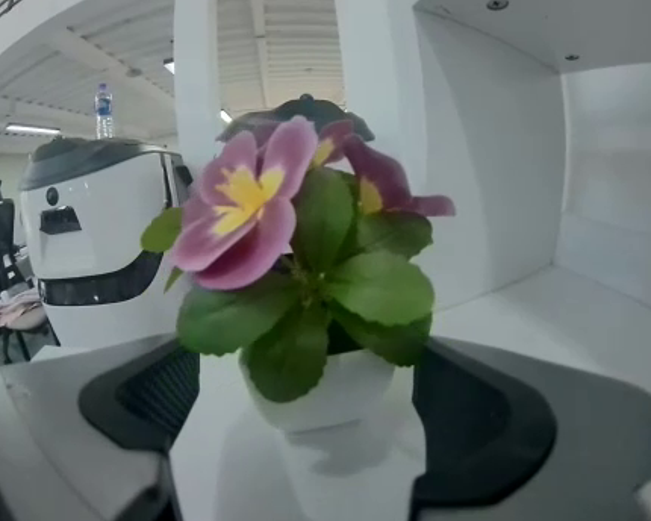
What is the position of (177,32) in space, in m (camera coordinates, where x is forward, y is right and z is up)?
(0.752, -0.817, 1.269)

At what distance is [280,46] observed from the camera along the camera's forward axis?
2080 millimetres

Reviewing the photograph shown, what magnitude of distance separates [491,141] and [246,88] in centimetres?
435.1

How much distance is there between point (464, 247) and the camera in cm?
17.1

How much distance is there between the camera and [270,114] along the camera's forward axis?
525 mm

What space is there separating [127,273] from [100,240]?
0.415ft

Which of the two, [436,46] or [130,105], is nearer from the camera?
[436,46]

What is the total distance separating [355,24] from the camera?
73.1 centimetres

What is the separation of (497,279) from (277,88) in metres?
4.552

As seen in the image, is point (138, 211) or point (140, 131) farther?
point (140, 131)

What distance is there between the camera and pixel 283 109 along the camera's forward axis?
524 mm

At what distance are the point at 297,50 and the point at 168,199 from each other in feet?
9.647

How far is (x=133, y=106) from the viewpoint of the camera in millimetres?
2438

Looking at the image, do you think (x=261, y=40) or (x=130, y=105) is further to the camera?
(x=130, y=105)

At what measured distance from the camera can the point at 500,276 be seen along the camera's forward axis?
0.645ft

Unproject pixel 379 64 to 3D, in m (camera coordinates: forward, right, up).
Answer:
(0.655, 0.216, 0.705)

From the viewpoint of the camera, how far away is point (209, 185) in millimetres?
72
